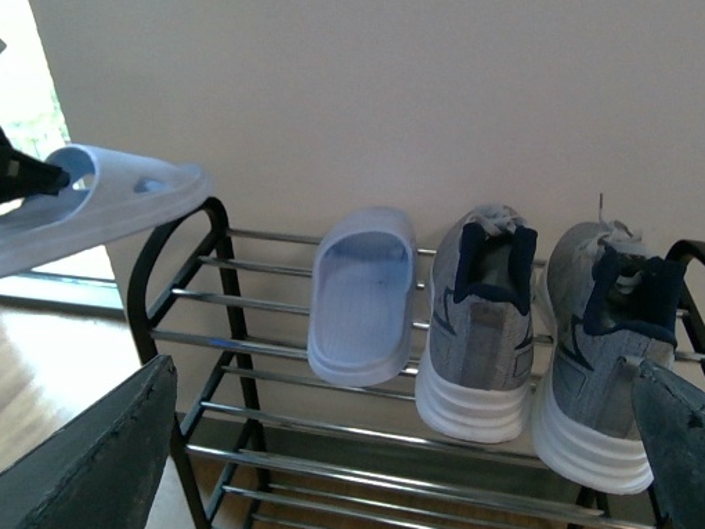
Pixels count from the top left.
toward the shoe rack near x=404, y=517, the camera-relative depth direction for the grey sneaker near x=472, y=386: farther
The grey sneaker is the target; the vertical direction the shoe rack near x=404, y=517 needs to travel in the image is up.
